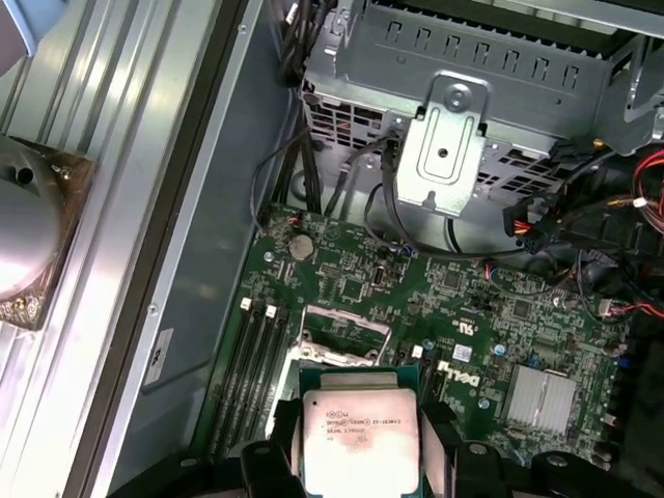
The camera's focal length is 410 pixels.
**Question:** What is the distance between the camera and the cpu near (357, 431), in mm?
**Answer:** It's 147 millimeters away.

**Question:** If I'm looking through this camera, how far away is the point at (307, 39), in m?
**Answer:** 0.246 meters from the camera.

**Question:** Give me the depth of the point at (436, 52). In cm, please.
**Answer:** Approximately 25.8 centimeters.

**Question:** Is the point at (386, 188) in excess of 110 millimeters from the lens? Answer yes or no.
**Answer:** yes

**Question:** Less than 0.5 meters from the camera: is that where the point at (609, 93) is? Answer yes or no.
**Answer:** yes

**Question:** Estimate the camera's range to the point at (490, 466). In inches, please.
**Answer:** It's about 3.9 inches away.

